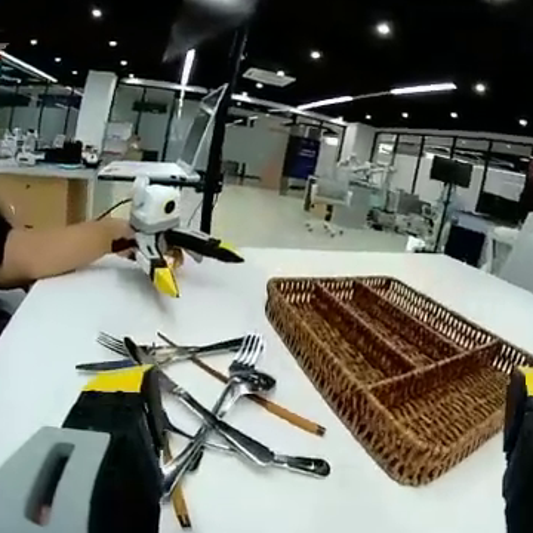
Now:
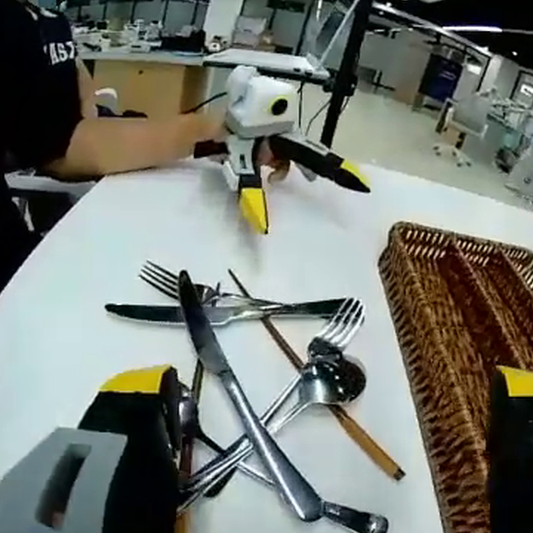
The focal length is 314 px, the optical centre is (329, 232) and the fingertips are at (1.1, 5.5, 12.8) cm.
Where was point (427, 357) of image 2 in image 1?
[318, 360]
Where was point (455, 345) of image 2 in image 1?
[337, 349]
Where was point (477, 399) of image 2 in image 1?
[365, 377]
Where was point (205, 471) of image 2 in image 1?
[182, 453]
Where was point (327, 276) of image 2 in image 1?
[229, 325]
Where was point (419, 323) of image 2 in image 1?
[307, 342]
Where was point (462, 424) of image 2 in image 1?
[358, 392]
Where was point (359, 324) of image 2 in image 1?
[259, 350]
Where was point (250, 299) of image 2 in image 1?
[178, 347]
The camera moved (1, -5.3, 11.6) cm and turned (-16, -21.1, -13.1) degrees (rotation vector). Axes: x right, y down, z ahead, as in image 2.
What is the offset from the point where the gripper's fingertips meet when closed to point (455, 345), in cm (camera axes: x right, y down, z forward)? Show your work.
Match in image 1: (337, 349)
Lens distortion: too large to triangulate
Depth ≈ 27.3 cm
Right of the camera ≈ 12.2 cm
Down from the camera ≈ 11.0 cm
Offset = (right, down, depth) − fingertips = (12.2, 11.0, 27.3) − (1.1, 5.5, 12.8) = (11.1, 5.5, 14.5) cm
Between the fingers? no
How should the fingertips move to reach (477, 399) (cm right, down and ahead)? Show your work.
Match in image 1: (365, 377)
Lens distortion: too large to triangulate
Depth ≈ 22.5 cm
Right of the camera ≈ 13.0 cm
Down from the camera ≈ 14.7 cm
Offset = (right, down, depth) − fingertips = (13.0, 14.7, 22.5) − (1.1, 5.5, 12.8) = (11.9, 9.2, 9.7) cm
Between the fingers? no
